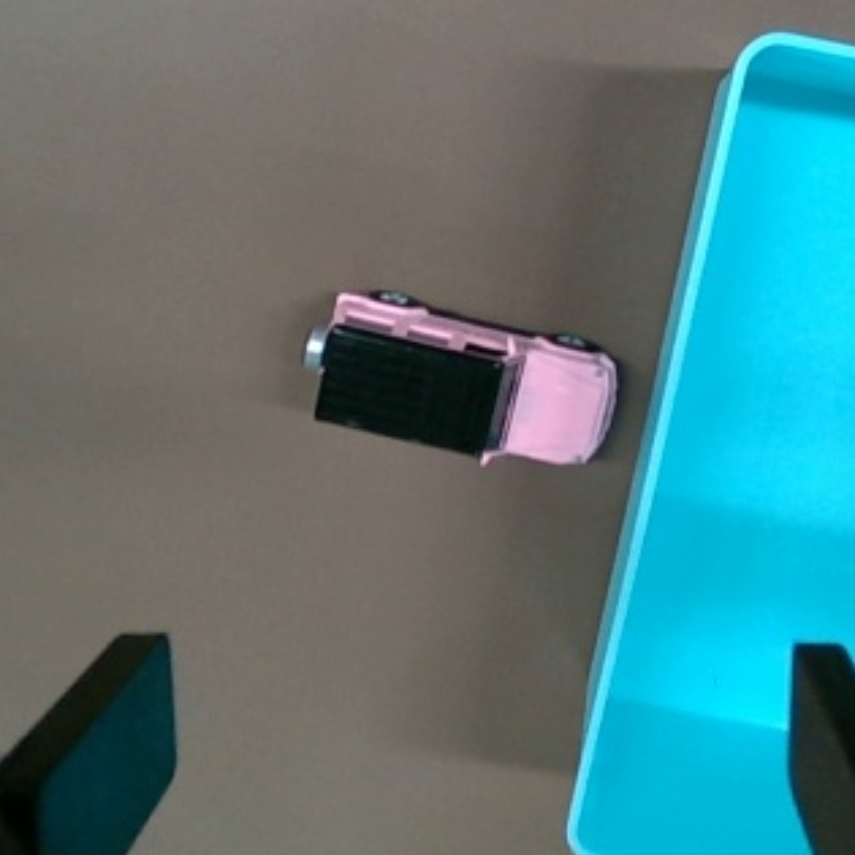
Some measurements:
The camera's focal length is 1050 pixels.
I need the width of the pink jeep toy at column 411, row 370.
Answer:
4.9 cm.
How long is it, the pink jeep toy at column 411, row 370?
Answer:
11.8 cm.
